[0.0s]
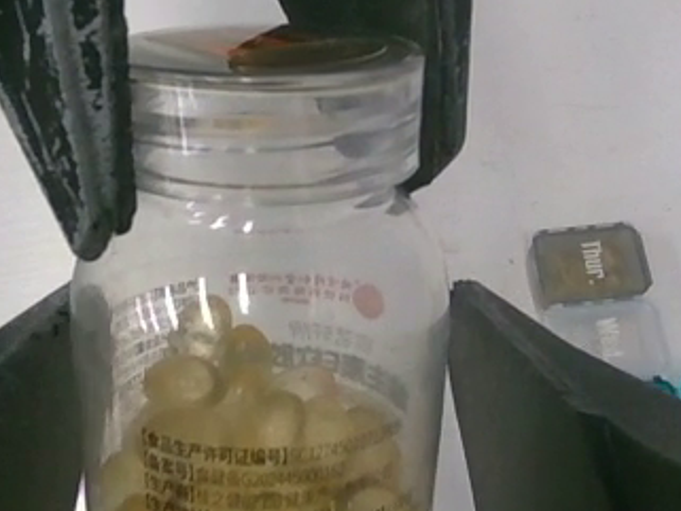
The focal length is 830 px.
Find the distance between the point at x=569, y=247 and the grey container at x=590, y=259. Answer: 0.009 metres
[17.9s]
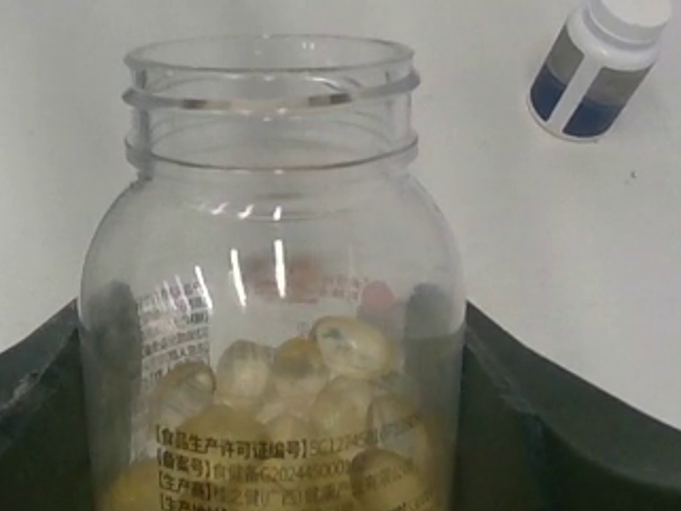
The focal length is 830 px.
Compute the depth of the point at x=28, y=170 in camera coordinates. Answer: 0.407 metres
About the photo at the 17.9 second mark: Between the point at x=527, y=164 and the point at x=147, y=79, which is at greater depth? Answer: the point at x=527, y=164
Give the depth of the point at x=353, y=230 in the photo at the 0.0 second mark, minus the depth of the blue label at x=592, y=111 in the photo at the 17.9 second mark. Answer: -0.359 metres
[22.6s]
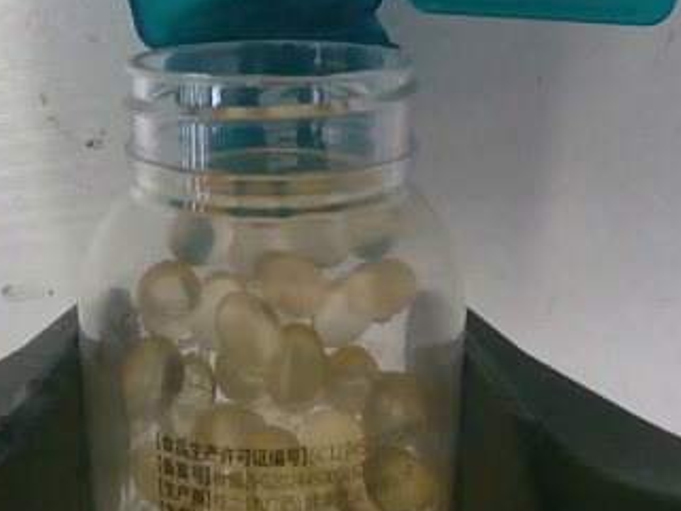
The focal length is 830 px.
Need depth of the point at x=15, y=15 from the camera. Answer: 0.141 metres
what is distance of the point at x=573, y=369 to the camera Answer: 0.200 metres
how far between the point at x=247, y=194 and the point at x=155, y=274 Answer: 0.015 metres
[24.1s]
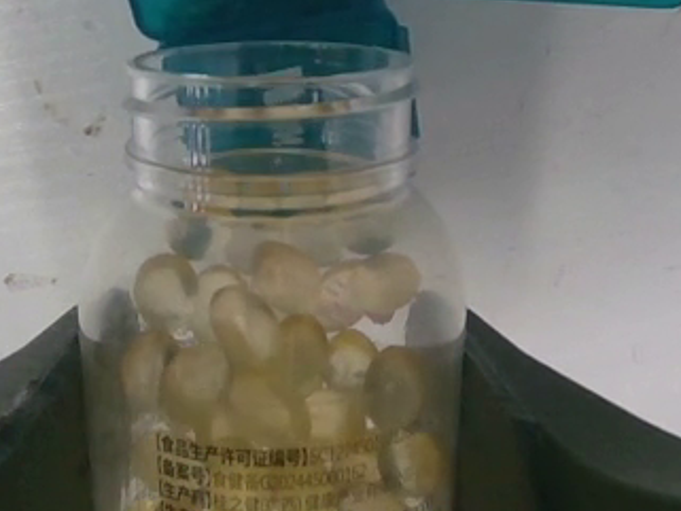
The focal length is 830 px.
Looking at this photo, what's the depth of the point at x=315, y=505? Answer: 0.096 metres
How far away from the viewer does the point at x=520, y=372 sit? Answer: 0.103 metres
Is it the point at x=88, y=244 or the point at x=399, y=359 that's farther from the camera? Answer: the point at x=88, y=244
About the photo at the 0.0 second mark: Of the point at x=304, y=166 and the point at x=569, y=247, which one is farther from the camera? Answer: the point at x=569, y=247
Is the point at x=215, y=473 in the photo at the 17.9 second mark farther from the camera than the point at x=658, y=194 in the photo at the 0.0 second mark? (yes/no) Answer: no
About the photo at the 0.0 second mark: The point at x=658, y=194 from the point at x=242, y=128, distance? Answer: 0.288 metres
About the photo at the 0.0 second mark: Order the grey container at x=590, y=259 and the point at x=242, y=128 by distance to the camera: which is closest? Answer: the point at x=242, y=128
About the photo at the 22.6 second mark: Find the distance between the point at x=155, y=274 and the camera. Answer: 0.096 metres
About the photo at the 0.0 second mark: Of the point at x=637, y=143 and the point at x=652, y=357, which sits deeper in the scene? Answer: the point at x=637, y=143
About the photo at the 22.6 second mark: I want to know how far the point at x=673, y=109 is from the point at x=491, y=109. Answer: 0.036 metres
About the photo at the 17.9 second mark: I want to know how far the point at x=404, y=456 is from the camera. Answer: 0.098 metres
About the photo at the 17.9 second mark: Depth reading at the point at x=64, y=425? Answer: 0.101 metres
